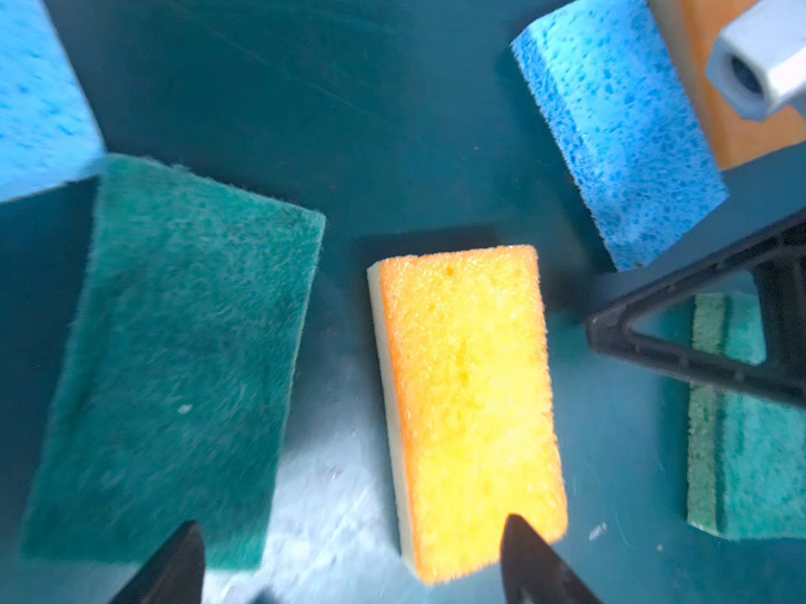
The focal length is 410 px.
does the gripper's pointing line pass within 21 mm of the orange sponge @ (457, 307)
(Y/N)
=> N
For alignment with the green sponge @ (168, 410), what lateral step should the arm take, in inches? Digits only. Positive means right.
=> -2.2
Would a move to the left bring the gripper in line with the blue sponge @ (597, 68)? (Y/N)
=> N
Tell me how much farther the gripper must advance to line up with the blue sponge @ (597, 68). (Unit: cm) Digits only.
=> 15.4
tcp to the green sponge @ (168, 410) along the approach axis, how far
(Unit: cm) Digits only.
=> 3.3
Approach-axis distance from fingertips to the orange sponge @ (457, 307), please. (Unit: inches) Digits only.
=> 2.9
